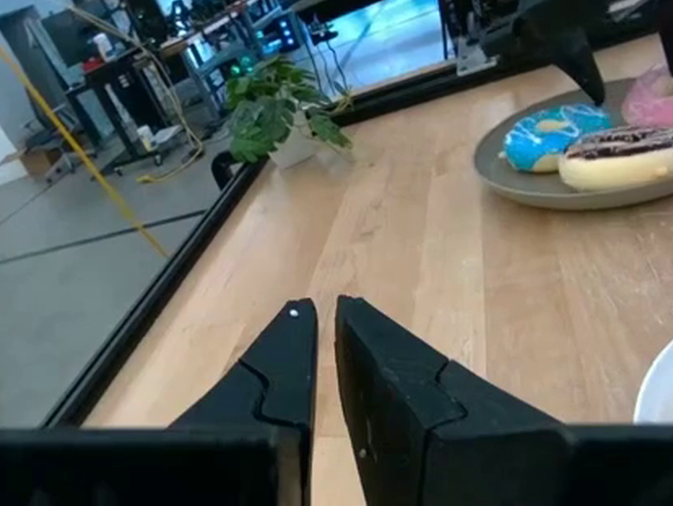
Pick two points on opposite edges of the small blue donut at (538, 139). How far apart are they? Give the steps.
Real size: about 7.7 cm
Opposite edges: (513, 165), (588, 105)
Size in pixels = sqrt((588 - 513)^2 + (165 - 105)^2) = 96 px
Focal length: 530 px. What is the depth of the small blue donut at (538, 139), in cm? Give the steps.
Distance from the camera = focal length * real size / size in pixels = 530 * 7.7 / 96 = 42.5 cm
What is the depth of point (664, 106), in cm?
37.7
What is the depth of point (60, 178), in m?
5.213
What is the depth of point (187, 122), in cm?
456.1
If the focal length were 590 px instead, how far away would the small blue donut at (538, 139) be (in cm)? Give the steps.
Distance from the camera = focal length * real size / size in pixels = 590 * 7.7 / 96 = 47.3 cm
